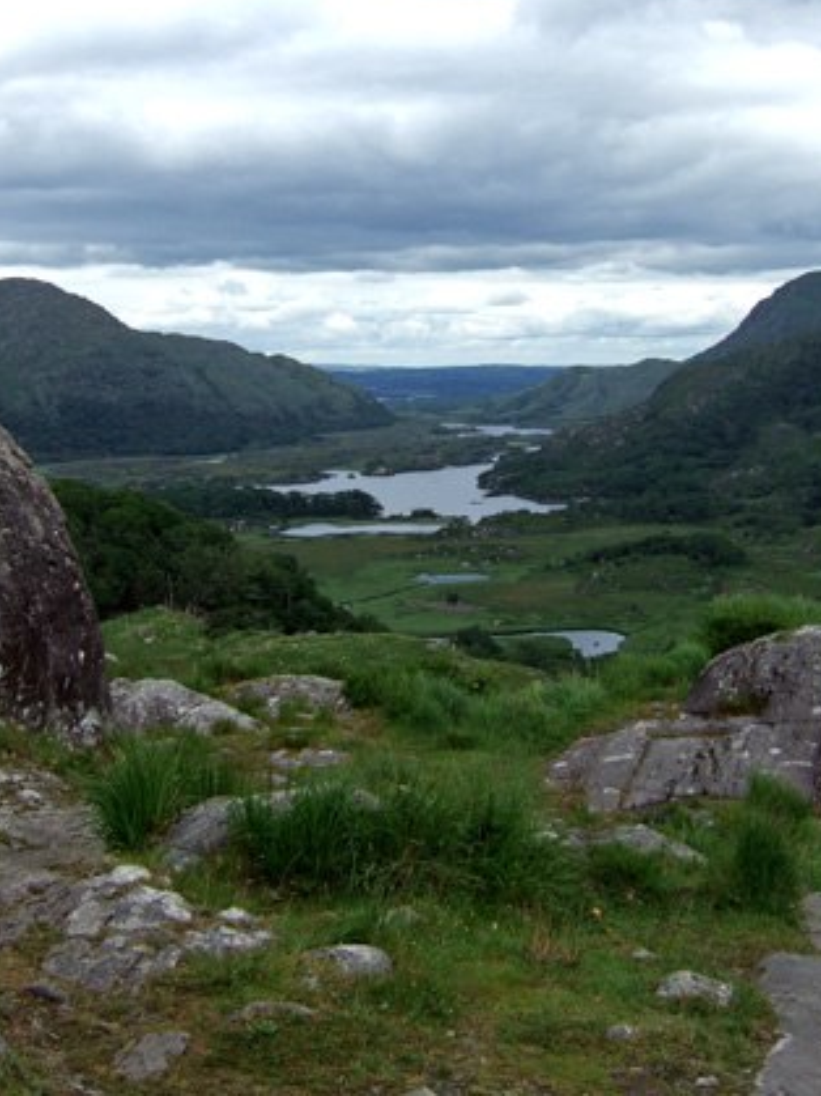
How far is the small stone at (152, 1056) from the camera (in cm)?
564.8
